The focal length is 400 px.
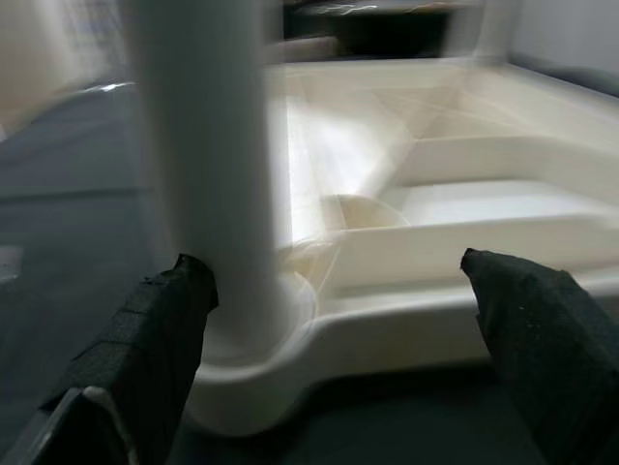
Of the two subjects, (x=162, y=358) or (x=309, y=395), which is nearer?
(x=162, y=358)

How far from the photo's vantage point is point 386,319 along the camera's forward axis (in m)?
0.135

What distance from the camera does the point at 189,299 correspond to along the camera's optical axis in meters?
0.088

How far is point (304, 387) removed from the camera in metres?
0.141

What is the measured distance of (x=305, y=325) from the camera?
132 mm

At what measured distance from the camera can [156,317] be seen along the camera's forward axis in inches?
2.79

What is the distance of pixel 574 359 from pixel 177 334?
0.235 feet

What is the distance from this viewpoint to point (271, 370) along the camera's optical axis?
5.04 inches

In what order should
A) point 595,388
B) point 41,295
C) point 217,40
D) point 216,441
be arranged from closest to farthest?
1. point 595,388
2. point 217,40
3. point 216,441
4. point 41,295

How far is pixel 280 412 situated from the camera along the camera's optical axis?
0.445 feet

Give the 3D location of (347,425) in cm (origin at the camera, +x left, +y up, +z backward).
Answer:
(-1.1, -6.5, -13.2)

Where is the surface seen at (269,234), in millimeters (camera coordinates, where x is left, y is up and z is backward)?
(12, -1, -111)

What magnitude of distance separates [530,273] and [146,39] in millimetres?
96

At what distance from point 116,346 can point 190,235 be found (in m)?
0.040

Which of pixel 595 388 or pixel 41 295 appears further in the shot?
pixel 41 295

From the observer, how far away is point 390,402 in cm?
13.6

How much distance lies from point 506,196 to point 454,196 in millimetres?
34

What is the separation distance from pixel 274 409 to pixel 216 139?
0.093 meters

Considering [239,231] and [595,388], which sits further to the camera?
[239,231]

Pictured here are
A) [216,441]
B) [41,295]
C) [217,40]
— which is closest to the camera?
[217,40]

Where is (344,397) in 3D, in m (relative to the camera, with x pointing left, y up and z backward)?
(-0.011, -0.059, -0.140)

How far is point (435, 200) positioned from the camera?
0.812ft
